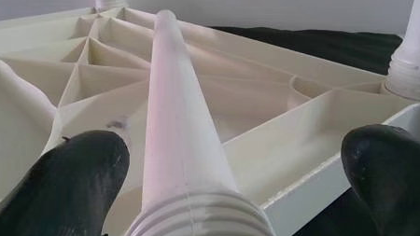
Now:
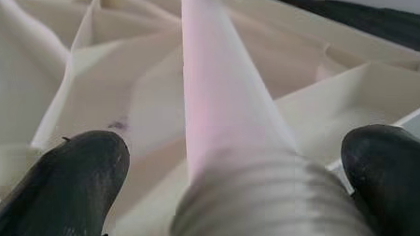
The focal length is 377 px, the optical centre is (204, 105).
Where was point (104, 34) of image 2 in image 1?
[90, 87]
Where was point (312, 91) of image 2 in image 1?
[277, 122]
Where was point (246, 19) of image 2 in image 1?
[222, 59]
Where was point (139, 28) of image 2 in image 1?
[122, 79]
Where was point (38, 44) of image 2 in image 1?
[30, 103]
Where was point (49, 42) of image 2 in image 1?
[39, 101]
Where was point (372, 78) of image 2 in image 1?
[337, 104]
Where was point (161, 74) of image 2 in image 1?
[144, 119]
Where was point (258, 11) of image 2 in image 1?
[233, 51]
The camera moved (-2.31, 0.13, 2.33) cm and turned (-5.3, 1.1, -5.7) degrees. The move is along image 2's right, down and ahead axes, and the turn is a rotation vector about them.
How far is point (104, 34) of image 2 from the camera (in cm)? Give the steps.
Same point in image 1: (90, 87)
Lens distortion: small
Corrected for the turn = (90, 87) rotated by (5.3, -1.1, 5.7) degrees = (85, 40)
Shift in x = 85 - 104 = -19 px
Pixels from centre = 85 - 204 = -119 px
Depth = (focal length * move right - pixels from centre * move ahead) / shift = (377 * (-2.31) - (-119) * 2.33) / (-19) = (-870.87 - (-277.27)) / (-19) = -593.6 / (-19) = 31.2 cm
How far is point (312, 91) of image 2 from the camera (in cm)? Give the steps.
Same point in image 1: (277, 122)
Lens distortion: small
Corrected for the turn = (277, 122) rotated by (5.3, -1.1, 5.7) degrees = (269, 94)
Shift in x = 269 - 312 = -43 px
Pixels from centre = 269 - 204 = 65 px
Depth = (focal length * move right - pixels from centre * move ahead) / shift = (377 * (-2.31) - 65 * 2.33) / (-43) = (-870.87 - 151.45) / (-43) = -1022.32 / (-43) = 23.8 cm
